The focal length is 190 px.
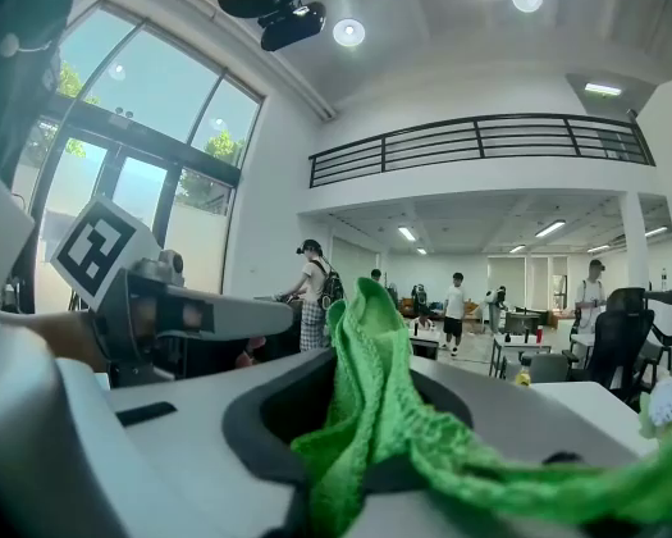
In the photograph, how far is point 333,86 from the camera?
2.957 meters

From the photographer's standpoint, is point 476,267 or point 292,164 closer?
point 292,164

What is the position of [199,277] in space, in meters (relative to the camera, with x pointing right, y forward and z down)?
(-1.950, 2.475, 0.141)

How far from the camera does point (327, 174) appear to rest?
340.9 cm

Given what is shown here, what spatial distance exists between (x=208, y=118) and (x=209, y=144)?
0.430m

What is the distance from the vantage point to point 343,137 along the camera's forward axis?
10.929 feet

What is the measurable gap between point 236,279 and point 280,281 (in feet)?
2.736

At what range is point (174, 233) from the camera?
2167mm

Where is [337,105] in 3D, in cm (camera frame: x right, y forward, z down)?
(-2.2, 339.5, -353.3)

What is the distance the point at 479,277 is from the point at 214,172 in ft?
23.146

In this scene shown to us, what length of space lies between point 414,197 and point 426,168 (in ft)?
1.492

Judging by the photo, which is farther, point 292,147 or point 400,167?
point 292,147

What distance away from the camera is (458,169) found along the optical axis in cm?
203.5

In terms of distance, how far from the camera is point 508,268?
4.761 meters

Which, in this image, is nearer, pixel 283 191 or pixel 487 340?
pixel 283 191

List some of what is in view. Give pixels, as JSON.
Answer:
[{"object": "green cloth", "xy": [375, 423]}]

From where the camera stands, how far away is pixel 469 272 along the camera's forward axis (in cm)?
534.9

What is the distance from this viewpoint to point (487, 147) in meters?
1.932
